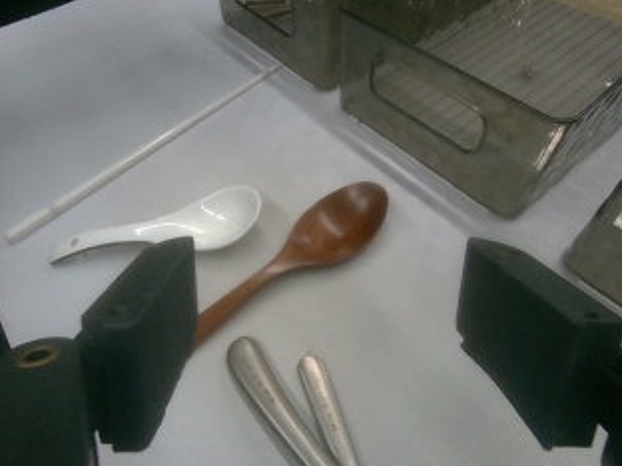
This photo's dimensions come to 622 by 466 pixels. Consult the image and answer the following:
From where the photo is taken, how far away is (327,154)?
0.301 metres

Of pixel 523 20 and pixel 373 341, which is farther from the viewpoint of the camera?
pixel 523 20

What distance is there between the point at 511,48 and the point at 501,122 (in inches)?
7.03

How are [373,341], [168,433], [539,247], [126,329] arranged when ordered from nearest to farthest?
1. [126,329]
2. [168,433]
3. [373,341]
4. [539,247]

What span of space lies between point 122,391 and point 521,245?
9.40 inches

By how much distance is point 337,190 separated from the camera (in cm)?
25.8

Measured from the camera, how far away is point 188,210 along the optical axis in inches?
10.35

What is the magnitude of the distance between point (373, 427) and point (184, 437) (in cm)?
8.8

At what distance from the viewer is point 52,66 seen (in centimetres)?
37.5

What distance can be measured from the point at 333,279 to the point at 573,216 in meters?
0.148

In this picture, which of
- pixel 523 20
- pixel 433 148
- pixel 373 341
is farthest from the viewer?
pixel 523 20

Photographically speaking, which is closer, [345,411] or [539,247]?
[345,411]

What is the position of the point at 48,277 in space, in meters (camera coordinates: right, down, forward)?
(-0.157, 0.027, 0.251)

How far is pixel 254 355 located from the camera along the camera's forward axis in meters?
0.215

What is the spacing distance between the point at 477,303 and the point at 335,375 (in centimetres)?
13.4

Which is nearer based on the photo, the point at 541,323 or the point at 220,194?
the point at 541,323

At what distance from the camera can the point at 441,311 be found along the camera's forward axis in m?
0.231

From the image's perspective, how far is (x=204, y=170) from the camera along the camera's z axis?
297mm

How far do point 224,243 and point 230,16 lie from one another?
245 mm

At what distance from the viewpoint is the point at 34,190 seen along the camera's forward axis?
29.1 centimetres

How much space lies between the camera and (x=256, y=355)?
21.5 centimetres

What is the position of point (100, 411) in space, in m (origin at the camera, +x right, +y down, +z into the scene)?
(-0.034, 0.029, 0.068)

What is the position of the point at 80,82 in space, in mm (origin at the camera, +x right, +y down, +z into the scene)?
(-197, -129, 360)
